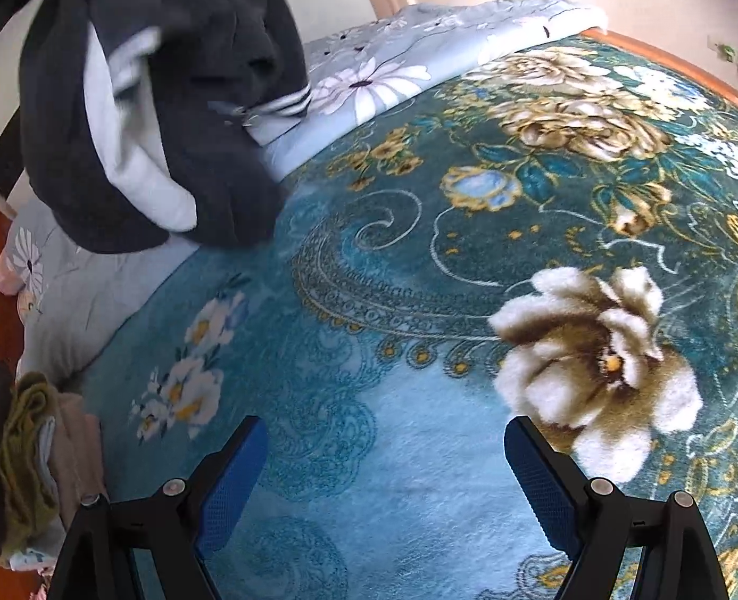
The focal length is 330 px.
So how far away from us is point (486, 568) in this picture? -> Its depth is about 13.1 centimetres.
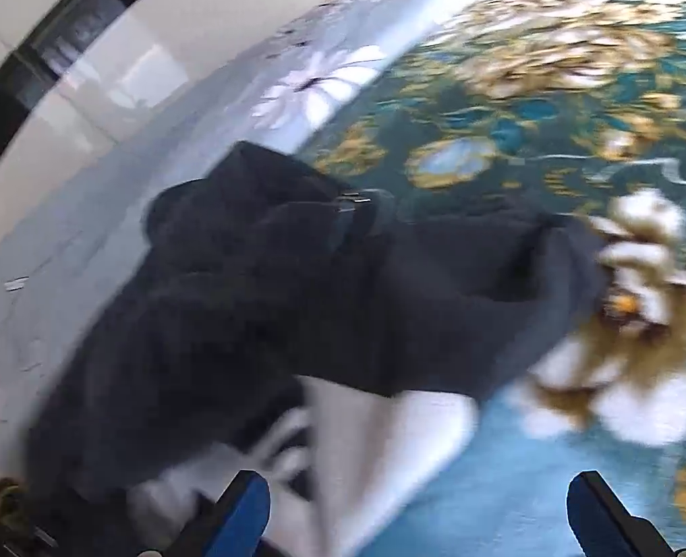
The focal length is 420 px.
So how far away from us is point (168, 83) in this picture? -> Its depth is about 141.3 centimetres.
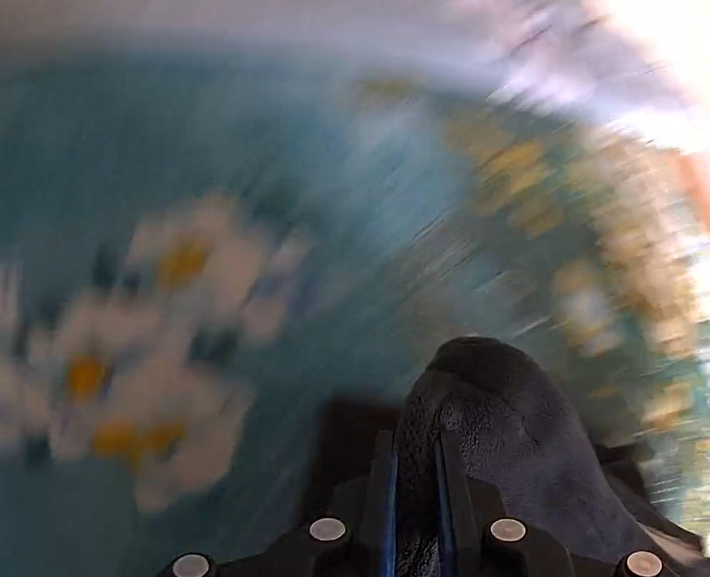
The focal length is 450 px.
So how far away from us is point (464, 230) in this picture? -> Its depth is about 30.4 centimetres.
